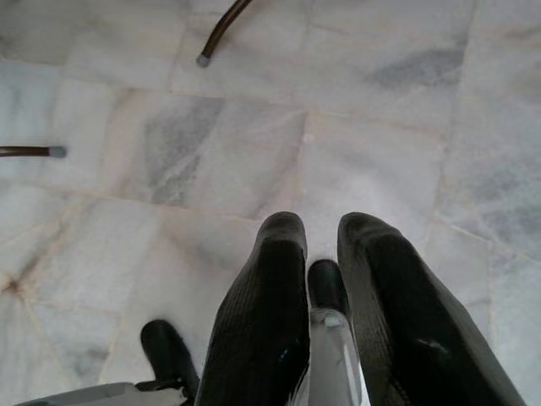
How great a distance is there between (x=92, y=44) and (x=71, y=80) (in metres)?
0.107

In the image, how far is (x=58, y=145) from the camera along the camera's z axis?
0.797 m

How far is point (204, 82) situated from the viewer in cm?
76.4

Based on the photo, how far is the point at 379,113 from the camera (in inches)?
27.18

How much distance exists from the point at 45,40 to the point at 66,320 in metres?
0.702

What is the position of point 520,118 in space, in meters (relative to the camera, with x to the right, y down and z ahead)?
(0.474, -0.154, 0.653)

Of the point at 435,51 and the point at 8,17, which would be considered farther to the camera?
the point at 8,17

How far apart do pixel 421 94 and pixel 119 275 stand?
71.2 centimetres

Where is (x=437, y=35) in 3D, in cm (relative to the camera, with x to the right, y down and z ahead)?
(34.2, -34.0, 70.7)

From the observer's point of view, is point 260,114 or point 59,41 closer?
point 260,114

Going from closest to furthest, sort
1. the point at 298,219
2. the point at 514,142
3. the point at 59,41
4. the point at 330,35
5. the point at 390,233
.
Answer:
the point at 390,233 → the point at 298,219 → the point at 514,142 → the point at 330,35 → the point at 59,41

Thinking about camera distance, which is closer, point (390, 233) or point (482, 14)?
point (390, 233)

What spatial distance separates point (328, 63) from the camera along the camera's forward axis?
0.728 m

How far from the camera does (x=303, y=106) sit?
71.7 centimetres

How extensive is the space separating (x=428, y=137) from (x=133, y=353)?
2.335 feet

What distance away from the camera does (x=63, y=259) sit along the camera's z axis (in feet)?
2.364

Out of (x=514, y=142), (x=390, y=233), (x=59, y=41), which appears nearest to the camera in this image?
(x=390, y=233)

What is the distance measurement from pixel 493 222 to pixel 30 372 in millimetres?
941

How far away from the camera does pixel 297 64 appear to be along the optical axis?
0.738m

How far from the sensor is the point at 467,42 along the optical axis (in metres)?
0.696

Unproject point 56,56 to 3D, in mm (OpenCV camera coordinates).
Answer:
(-548, -363, 864)

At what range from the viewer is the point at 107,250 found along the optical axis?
710mm

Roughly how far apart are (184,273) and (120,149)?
317 mm
